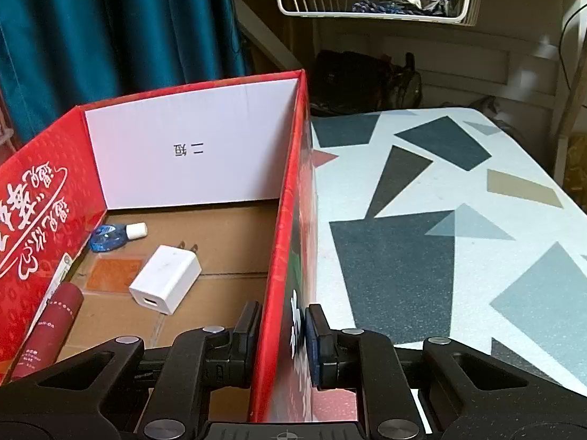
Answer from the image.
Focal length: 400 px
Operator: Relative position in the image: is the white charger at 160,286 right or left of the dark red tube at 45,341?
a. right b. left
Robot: a
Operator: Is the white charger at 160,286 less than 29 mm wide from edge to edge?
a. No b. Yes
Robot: a
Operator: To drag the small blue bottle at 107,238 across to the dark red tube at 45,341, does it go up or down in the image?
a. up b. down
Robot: b
